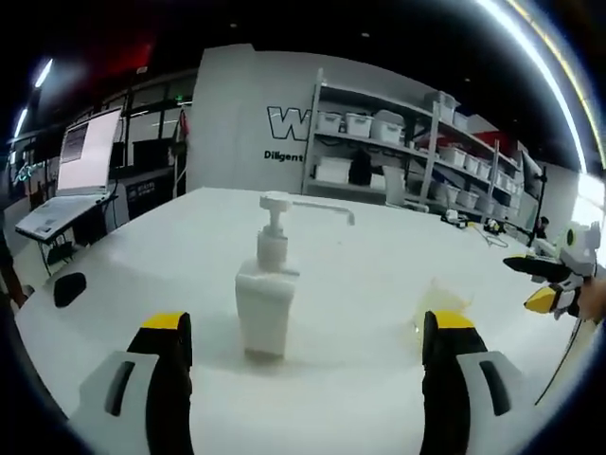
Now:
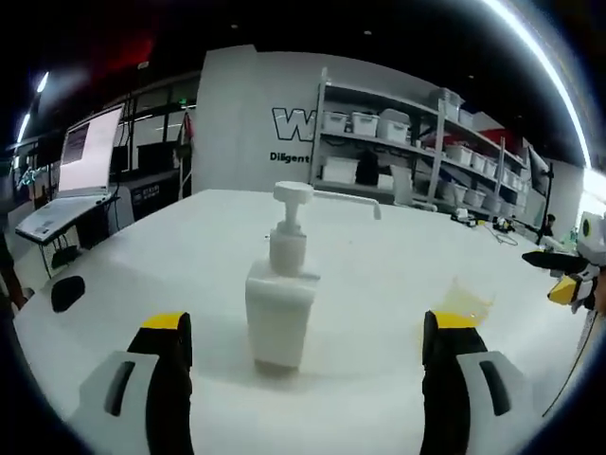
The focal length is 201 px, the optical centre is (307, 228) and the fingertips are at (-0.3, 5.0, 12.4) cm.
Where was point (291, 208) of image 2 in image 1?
[274, 214]
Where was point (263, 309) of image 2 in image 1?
[252, 302]
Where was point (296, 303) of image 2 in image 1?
[279, 297]
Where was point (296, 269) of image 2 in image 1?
[279, 267]
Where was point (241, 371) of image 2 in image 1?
[233, 359]
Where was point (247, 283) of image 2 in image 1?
[237, 279]
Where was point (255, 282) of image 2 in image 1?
[243, 278]
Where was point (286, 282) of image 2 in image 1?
[271, 277]
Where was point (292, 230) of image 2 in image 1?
[275, 233]
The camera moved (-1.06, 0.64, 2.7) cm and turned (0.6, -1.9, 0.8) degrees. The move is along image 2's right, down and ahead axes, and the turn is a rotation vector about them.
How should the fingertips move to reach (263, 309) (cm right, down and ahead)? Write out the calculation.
Same point in image 1: (252, 302)
Lens distortion: small
Corrected for the turn = (252, 302) rotated by (-0.6, 1.9, -0.8) degrees = (260, 304)
Disparity in y = 304 − 309 = -5 px, too small to triangulate
Depth by eye ≈ 15.8 cm
Right of the camera ≈ -3.7 cm
Down from the camera ≈ 6.9 cm
Offset = (right, down, depth) − fingertips = (-3.7, 6.9, 15.8) − (-0.3, 5.0, 12.4) = (-3.4, 1.9, 3.4) cm
Between the fingers? no
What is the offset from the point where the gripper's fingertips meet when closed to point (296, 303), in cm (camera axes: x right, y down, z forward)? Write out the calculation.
Same point in image 1: (279, 297)
Lens distortion: small
Corrected for the turn = (279, 297) rotated by (-0.6, 1.9, -0.8) degrees = (287, 299)
Disparity in x = 287 − 296 = -9 px, too small to triangulate
Depth by eye ≈ 15.3 cm
Right of the camera ≈ -0.9 cm
Down from the camera ≈ 6.0 cm
Offset = (right, down, depth) − fingertips = (-0.9, 6.0, 15.3) − (-0.3, 5.0, 12.4) = (-0.6, 1.0, 2.9) cm
Between the fingers? no
